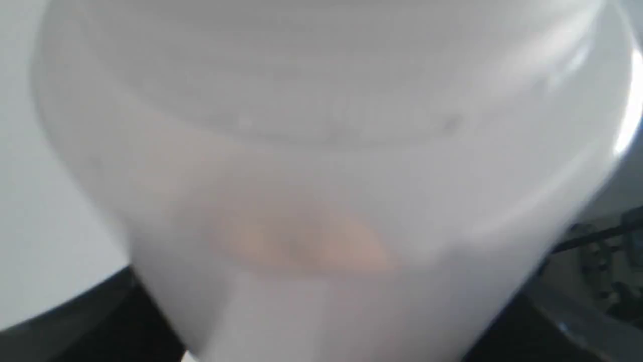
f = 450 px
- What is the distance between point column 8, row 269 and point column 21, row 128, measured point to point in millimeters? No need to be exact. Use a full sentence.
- A string stretched from point column 8, row 269 to point column 21, row 128 would measure 104 mm.
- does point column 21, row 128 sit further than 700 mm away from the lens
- no
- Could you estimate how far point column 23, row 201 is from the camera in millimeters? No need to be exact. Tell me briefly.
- Point column 23, row 201 is at a depth of 317 mm.
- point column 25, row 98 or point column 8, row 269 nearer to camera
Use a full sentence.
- Between point column 25, row 98 and point column 8, row 269, the one that comes first in depth is point column 8, row 269.
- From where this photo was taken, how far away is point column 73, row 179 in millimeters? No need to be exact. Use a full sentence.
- The distance between the lens and point column 73, row 179 is 330 mm.
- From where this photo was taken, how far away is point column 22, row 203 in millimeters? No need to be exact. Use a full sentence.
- The estimated depth of point column 22, row 203 from the camera is 316 mm.
